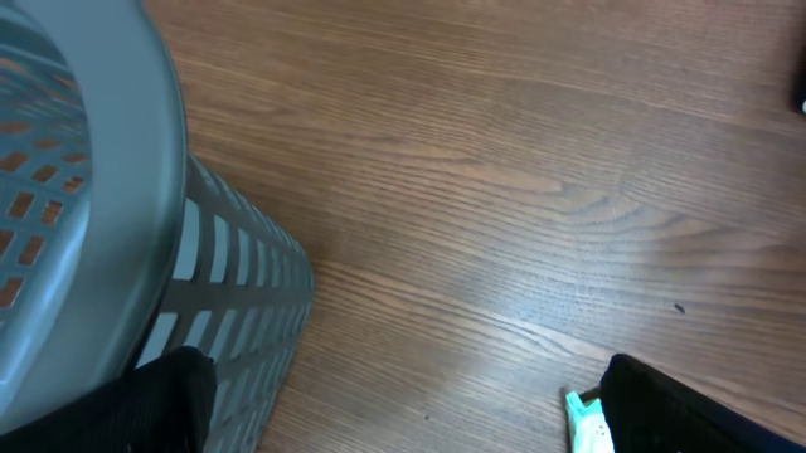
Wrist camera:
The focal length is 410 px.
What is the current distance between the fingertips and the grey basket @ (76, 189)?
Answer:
About 322 millimetres.
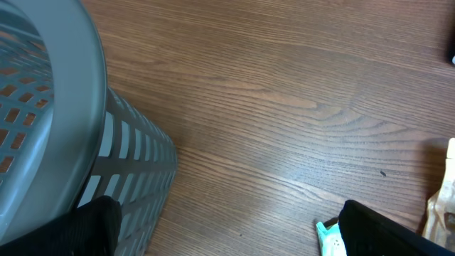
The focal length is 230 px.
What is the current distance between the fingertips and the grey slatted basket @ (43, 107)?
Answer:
About 341 millimetres.
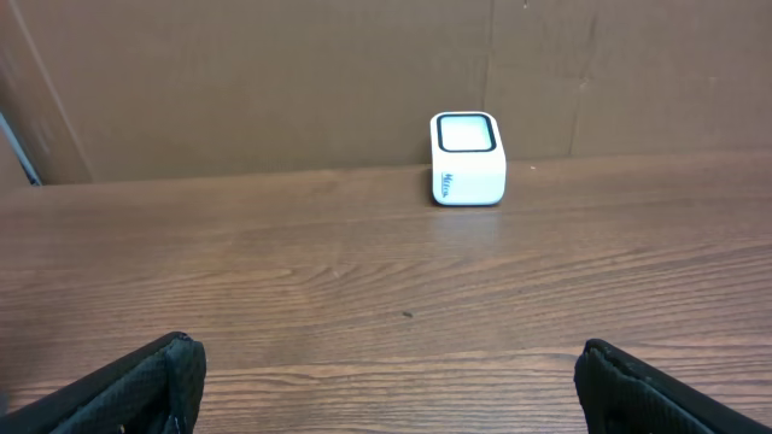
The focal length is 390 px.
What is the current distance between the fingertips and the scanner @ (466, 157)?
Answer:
About 413 millimetres.
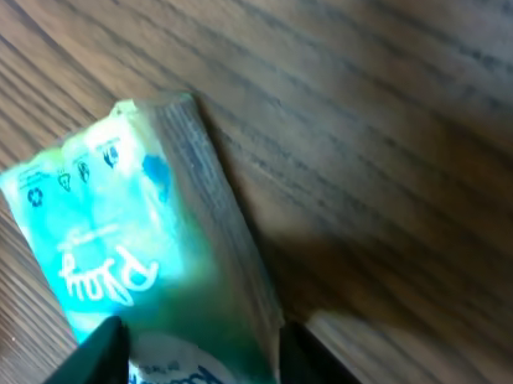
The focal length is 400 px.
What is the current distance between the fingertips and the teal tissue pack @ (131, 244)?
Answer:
About 31 millimetres.
